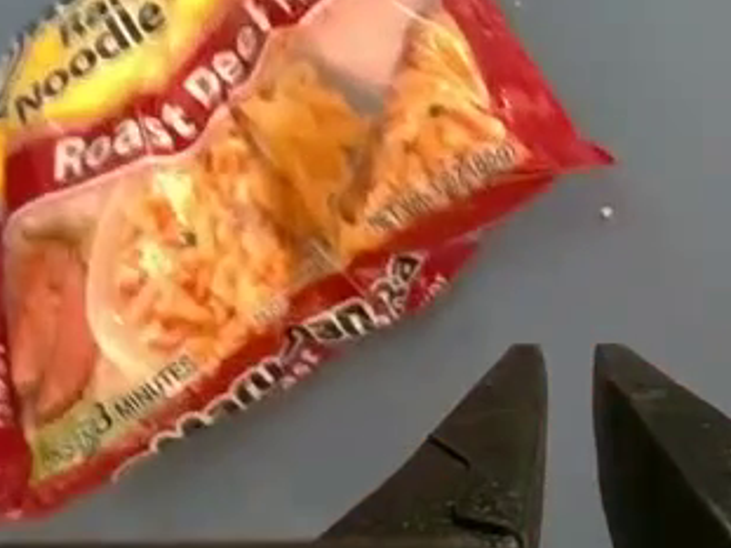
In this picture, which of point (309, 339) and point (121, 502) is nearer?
point (309, 339)

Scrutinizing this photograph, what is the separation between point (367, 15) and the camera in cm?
15.4

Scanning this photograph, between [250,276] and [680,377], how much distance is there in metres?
0.091

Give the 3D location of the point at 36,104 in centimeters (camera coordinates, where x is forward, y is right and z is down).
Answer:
(18.1, -7.0, -3.7)

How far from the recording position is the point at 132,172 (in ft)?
0.549

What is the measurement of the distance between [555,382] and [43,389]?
10.5cm

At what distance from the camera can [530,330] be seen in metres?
0.169

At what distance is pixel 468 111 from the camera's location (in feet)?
0.477

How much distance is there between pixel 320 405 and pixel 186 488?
3.8cm

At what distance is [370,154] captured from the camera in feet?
0.498

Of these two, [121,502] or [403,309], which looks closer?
[403,309]

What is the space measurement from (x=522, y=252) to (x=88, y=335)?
3.64 inches

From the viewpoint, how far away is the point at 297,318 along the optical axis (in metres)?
0.161

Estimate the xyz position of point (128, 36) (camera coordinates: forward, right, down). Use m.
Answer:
(0.174, -0.050, -0.051)

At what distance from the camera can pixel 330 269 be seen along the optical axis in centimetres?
15.6

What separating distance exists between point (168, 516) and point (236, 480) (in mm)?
19

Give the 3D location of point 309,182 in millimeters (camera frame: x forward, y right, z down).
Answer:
(157, -10, -18)

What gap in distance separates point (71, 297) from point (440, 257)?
7.5cm

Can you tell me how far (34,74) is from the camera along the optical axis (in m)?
0.184

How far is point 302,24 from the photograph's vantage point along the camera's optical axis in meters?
0.158
